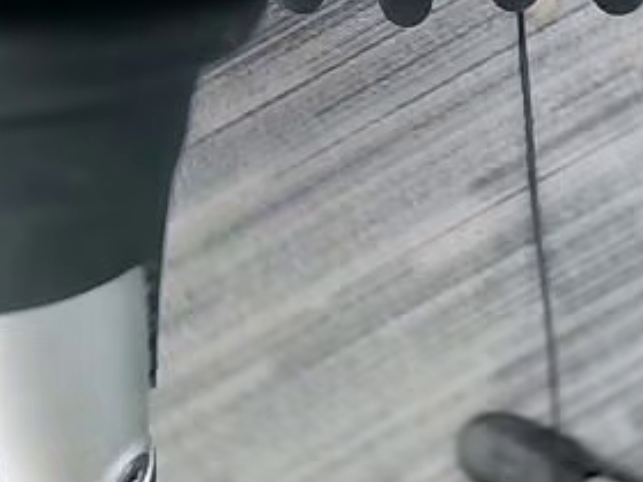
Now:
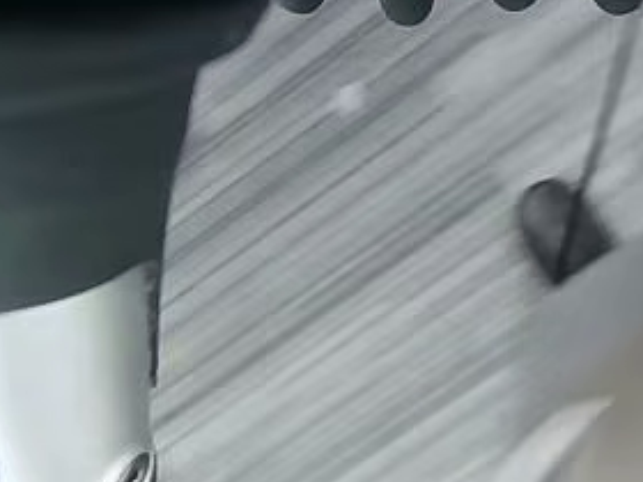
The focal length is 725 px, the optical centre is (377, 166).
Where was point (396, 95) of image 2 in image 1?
hidden
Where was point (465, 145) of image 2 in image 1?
hidden
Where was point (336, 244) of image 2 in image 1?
hidden
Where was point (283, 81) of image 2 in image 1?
out of view
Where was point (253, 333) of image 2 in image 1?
out of view
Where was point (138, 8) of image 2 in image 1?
on the gripper
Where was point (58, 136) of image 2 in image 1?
on the gripper
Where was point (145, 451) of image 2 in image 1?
on the gripper
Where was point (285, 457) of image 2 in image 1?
out of view
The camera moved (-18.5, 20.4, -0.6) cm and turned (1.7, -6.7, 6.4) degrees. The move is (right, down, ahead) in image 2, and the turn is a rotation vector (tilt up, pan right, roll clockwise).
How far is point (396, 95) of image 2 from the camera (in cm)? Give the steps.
Match in image 1: hidden, so can't triangulate
Depth by eye ≈ 67.3 cm
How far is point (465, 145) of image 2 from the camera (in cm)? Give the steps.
Match in image 1: hidden, so can't triangulate
Depth by eye ≈ 65.2 cm
